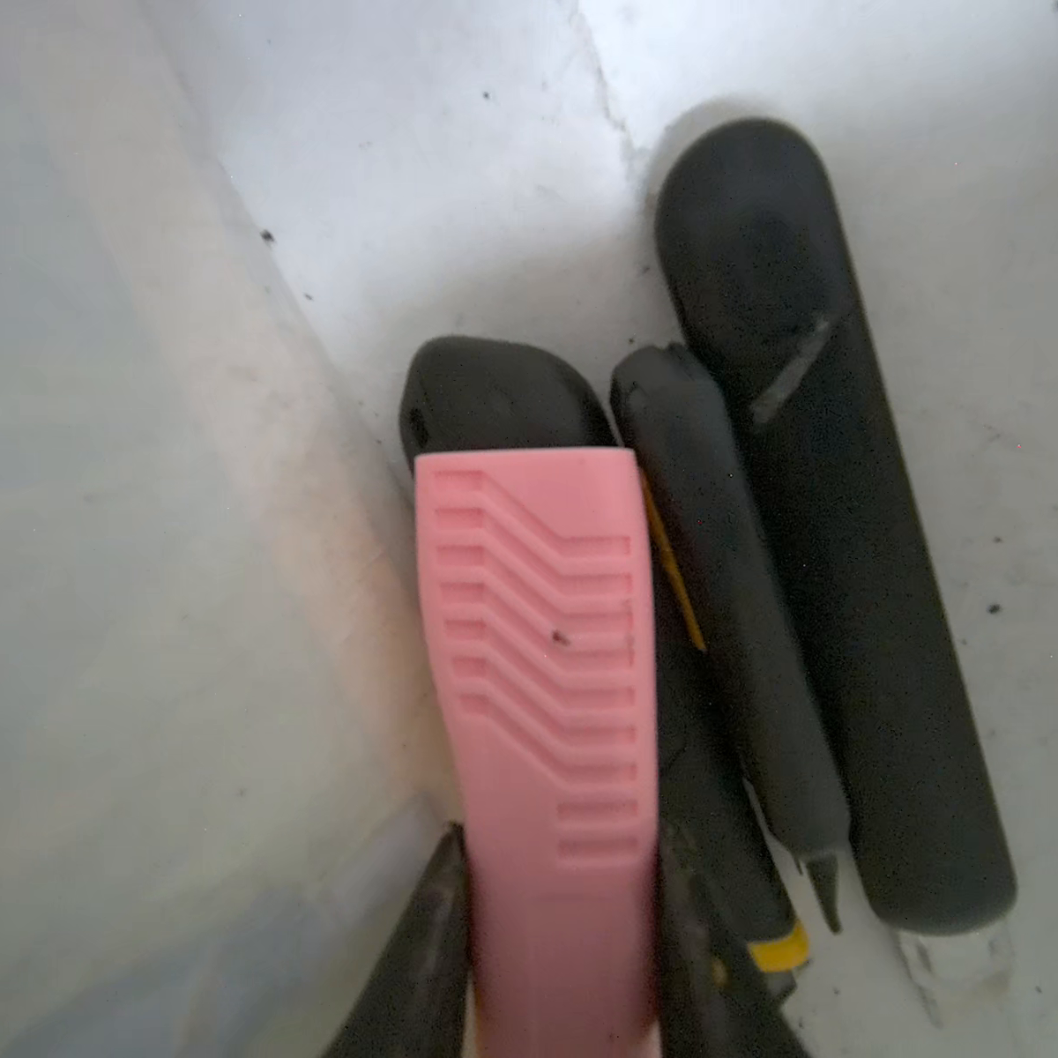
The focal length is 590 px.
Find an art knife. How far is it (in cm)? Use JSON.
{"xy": [727, 623], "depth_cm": 10.7}
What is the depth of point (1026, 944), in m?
0.137
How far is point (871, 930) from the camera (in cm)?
13.9
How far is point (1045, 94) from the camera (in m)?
0.114
